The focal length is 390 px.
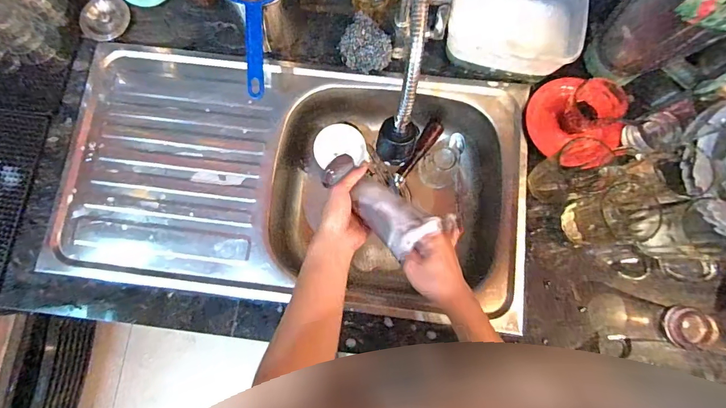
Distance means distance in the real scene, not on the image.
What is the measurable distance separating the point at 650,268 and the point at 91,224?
34.51 inches

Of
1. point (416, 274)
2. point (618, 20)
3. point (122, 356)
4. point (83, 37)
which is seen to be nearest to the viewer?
point (416, 274)

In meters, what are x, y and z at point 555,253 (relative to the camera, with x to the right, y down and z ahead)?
(0.298, 0.077, 0.623)

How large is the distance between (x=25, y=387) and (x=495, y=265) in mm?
1371

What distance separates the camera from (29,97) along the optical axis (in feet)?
2.10

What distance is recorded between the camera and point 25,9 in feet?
1.87

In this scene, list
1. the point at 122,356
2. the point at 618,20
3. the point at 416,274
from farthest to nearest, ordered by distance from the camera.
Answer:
the point at 122,356, the point at 618,20, the point at 416,274

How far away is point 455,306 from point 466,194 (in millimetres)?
313

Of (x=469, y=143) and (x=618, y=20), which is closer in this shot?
(x=618, y=20)

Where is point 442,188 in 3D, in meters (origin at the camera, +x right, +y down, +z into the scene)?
(0.154, -0.032, 0.768)

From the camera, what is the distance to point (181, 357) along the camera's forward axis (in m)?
1.56

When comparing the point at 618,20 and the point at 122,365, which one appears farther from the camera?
the point at 122,365

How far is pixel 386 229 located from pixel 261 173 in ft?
0.79

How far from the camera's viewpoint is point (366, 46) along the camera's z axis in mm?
630

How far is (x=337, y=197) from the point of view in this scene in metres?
0.51

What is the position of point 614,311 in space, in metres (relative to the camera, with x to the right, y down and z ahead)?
(0.379, 0.161, 0.613)

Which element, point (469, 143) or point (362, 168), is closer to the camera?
point (362, 168)

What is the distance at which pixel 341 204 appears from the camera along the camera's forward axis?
1.677ft

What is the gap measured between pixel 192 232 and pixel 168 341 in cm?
116.0

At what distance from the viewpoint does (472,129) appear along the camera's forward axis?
0.73 meters

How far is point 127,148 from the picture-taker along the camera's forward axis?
635 millimetres

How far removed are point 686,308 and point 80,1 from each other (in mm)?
1128

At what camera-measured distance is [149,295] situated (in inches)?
23.03
